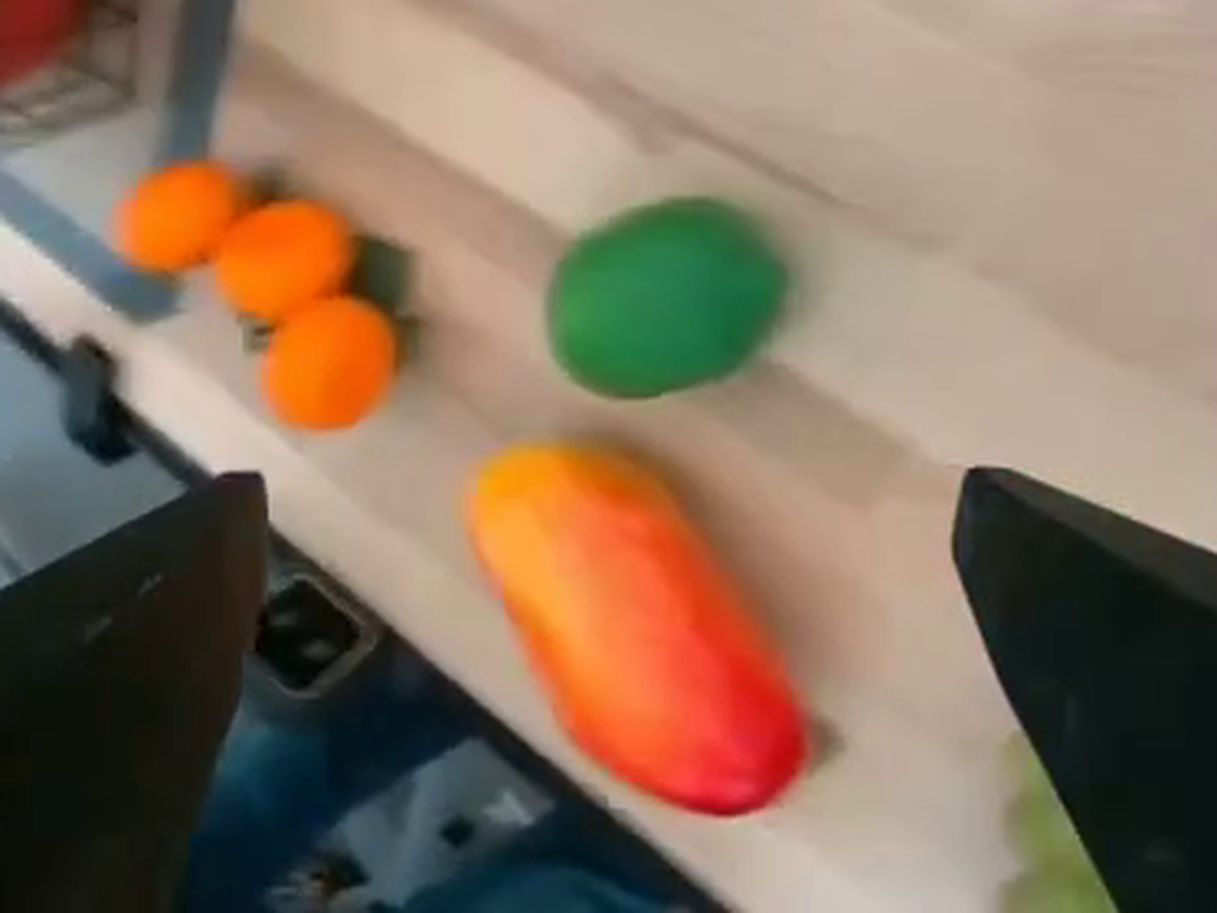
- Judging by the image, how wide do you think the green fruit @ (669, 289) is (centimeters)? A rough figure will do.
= 6
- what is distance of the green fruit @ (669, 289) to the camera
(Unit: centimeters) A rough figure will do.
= 25
